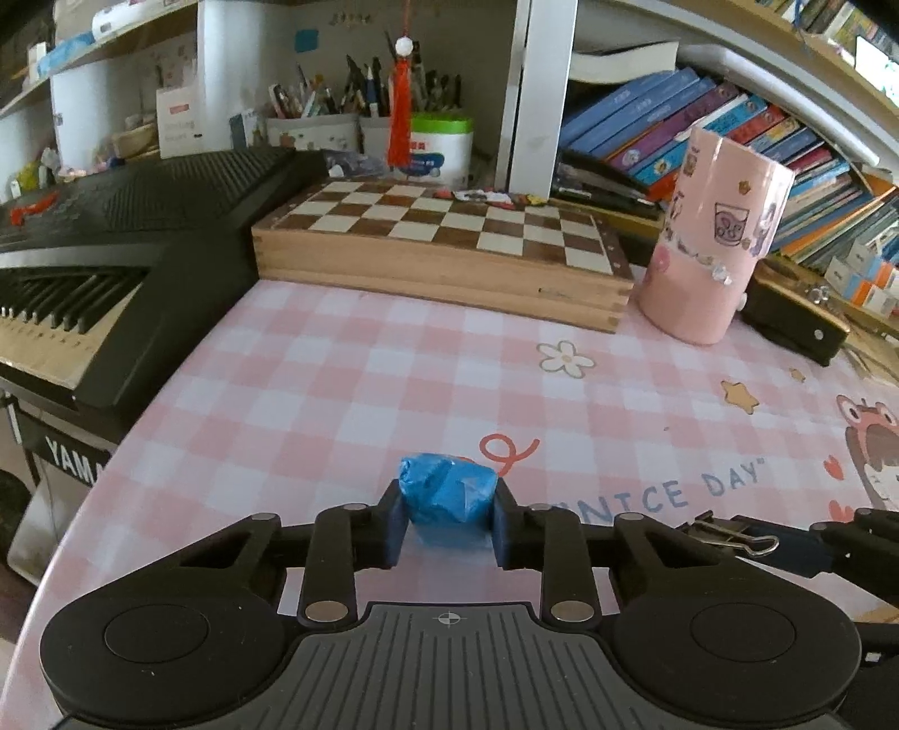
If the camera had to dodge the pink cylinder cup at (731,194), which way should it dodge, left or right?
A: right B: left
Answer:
B
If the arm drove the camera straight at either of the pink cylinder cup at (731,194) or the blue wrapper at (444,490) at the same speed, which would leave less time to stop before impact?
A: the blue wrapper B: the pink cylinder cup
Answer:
A
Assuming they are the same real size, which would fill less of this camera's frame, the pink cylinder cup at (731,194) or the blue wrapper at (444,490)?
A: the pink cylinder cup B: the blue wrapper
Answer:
A
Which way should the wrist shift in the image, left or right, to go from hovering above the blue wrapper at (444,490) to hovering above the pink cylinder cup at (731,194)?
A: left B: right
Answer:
B
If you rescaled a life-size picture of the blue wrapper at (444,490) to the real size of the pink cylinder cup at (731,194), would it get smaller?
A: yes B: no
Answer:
B
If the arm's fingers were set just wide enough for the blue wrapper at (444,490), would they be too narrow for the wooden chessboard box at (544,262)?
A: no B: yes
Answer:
B
